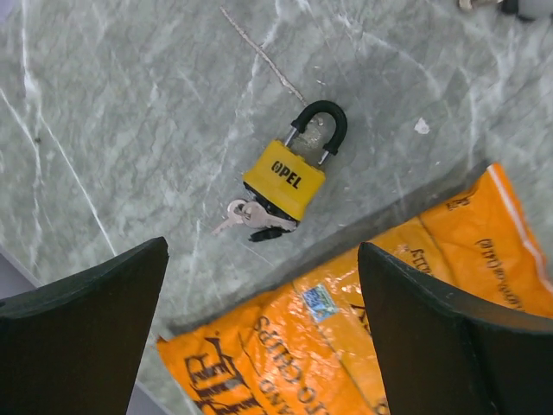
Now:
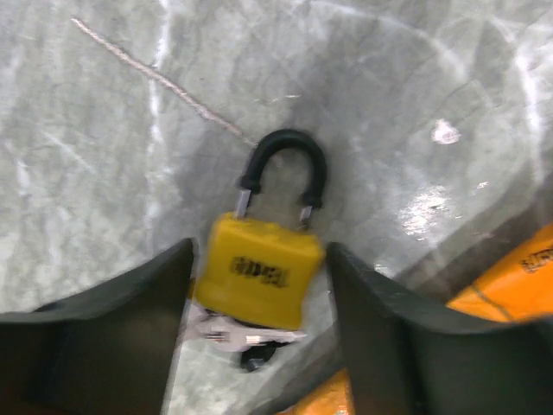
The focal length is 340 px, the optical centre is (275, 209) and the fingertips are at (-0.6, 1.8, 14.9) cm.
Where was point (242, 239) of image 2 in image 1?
[283, 151]
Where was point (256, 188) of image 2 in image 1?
[301, 130]
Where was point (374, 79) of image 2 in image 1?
[388, 85]
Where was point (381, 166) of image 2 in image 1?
[381, 138]
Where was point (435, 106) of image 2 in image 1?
[419, 109]
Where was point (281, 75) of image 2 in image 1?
[335, 70]
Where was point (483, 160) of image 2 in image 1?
[440, 148]
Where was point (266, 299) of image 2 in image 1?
[285, 192]
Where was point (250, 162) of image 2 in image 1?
[301, 113]
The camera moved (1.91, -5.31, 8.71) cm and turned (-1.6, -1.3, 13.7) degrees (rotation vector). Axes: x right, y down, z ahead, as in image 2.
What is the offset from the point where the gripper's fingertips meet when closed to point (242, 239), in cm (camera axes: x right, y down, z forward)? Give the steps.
Match in image 1: (283, 151)
Lens distortion: small
With the camera's turn undone = (283, 151) rotated by (1.6, 1.3, -13.7) degrees = (276, 140)
Parallax in y = 140 - 239 = -99 px
Pixels from centre = 140 - 209 = -69 px
Depth = (focal length * move down - pixels from centre * move ahead) / parallax = (340 * (-5.31) - (-69) * 8.71) / (-99) = (-1805.4 - (-600.99)) / (-99) = -1204.41 / (-99) = 12.2 cm
Right of the camera = (x - centre x) * depth / focal length = (242 - 275) * 12.2 / 340 = -1.2 cm
Down from the camera = (y - centre y) * depth / focal length = (239 - 209) * 12.2 / 340 = 1.1 cm
From the fingertips = (right, down, depth) - fingertips = (-1.2, 1.1, 12.2) - (-0.6, 1.8, 14.9) = (-0.6, -0.7, -2.7) cm
If I closed now, would that point be between the fingertips? no
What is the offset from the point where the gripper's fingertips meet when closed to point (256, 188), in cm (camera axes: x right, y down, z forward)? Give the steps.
Match in image 1: (301, 130)
Lens distortion: small
With the camera's turn undone = (301, 130) rotated by (1.6, 1.3, -13.7) degrees = (288, 115)
Parallax in y = 115 - 188 = -73 px
Pixels from centre = 115 - 209 = -94 px
Depth = (focal length * move down - pixels from centre * move ahead) / parallax = (340 * (-5.31) - (-94) * 8.71) / (-73) = (-1805.4 - (-818.74)) / (-73) = -986.66 / (-73) = 13.5 cm
Right of the camera = (x - centre x) * depth / focal length = (256 - 275) * 13.5 / 340 = -0.8 cm
Down from the camera = (y - centre y) * depth / focal length = (188 - 209) * 13.5 / 340 = -0.8 cm
From the fingertips = (right, down, depth) - fingertips = (-0.8, -0.8, 13.5) - (-0.6, 1.8, 14.9) = (-0.2, -2.6, -1.4) cm
If I closed now, would that point be between the fingertips? no
